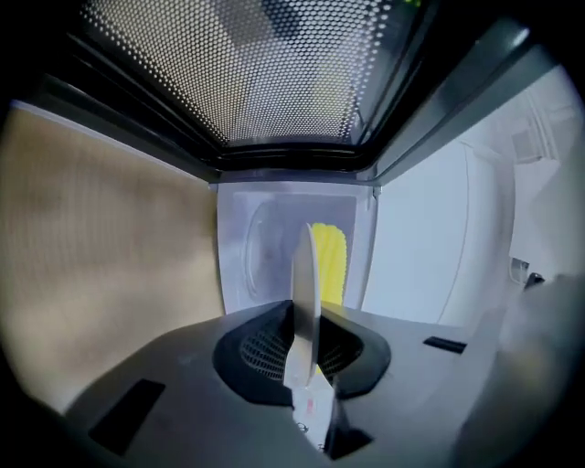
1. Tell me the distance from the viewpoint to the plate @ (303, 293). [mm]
~94mm
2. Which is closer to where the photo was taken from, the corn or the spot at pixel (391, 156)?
the spot at pixel (391, 156)
